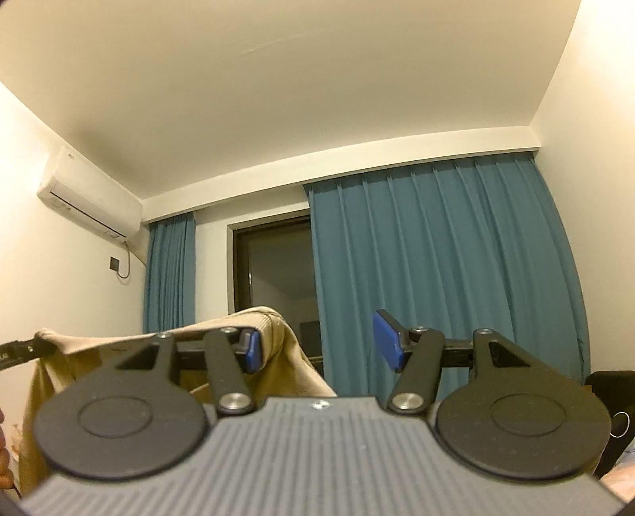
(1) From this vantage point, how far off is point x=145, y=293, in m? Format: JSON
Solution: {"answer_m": 1.95}
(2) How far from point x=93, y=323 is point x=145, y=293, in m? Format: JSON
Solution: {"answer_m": 0.56}
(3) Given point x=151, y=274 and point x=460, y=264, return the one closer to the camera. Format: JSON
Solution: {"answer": "point x=460, y=264"}
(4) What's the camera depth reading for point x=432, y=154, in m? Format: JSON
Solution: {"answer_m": 1.70}
